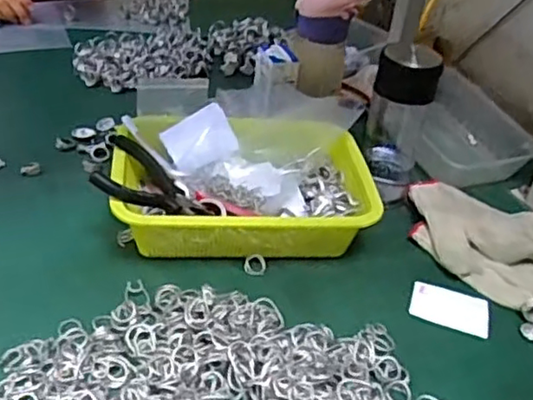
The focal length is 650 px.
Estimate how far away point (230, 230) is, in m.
0.660
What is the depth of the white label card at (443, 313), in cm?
64.1
